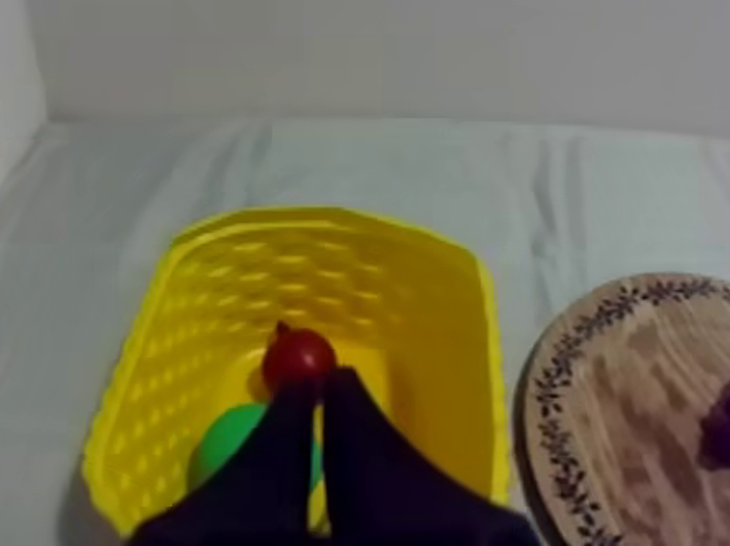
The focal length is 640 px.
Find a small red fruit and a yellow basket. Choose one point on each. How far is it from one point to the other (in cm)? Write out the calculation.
Small red fruit: at (301, 358), depth ≈ 39.5 cm
Yellow basket: at (335, 271), depth ≈ 42.6 cm
Gap in the image plane ≈ 5.8 cm
Depth gap = 42.6 - 39.5 = 3.1 cm
Distance = √(gap in the image plane² + depth gap²) = √(5.8² + 3.1²) = 6.6 cm
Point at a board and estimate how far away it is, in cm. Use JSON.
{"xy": [638, 356], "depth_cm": 43.5}
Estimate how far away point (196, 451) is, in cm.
38.0
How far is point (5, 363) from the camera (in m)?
0.462
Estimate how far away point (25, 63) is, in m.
0.678
